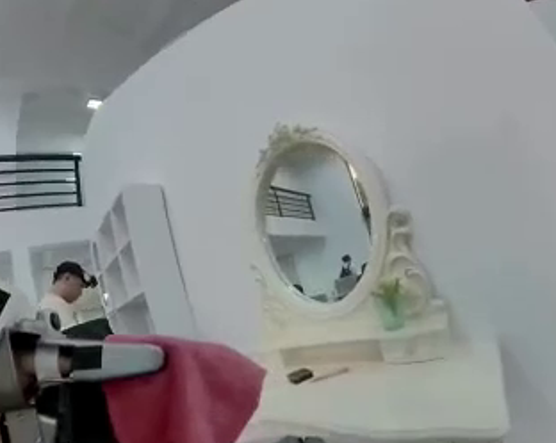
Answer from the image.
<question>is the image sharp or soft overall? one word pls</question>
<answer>Soft</answer>
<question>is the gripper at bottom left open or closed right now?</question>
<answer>It looks closed, pinching the red fabric.</answer>
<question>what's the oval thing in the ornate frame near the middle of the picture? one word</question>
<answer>Mirror</answer>
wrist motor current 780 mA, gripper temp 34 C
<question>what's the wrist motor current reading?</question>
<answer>The wrist motor current is 780 mA.</answer>
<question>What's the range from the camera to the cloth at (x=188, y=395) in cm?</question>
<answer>Around 19.9 centimetres.</answer>
